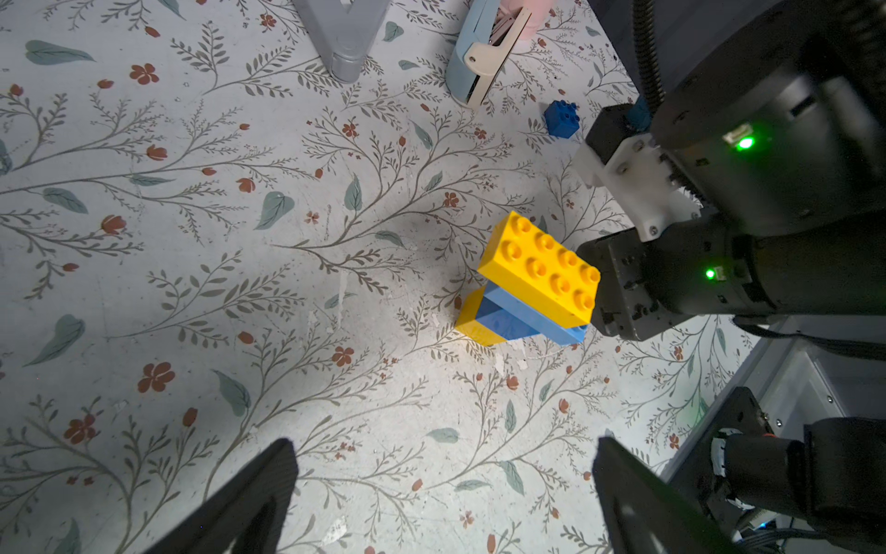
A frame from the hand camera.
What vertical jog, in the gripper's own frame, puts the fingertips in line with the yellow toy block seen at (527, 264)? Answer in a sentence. The up/down offset of the yellow toy block seen at (527, 264) from the tool axis, in the gripper's frame, is 2.1 cm up.
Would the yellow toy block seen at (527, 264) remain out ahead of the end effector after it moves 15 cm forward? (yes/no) no
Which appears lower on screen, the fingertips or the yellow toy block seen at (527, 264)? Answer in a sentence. In the photo, the fingertips appear lower than the yellow toy block seen at (527, 264).
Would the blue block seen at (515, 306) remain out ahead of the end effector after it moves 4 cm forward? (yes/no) yes
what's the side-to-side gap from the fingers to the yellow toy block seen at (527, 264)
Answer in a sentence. The horizontal offset in the image from the tool tip to the yellow toy block seen at (527, 264) is 4.4 cm to the right.
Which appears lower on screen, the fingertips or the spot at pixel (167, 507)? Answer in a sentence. The spot at pixel (167, 507) is lower in the shot.
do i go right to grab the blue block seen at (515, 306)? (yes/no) yes
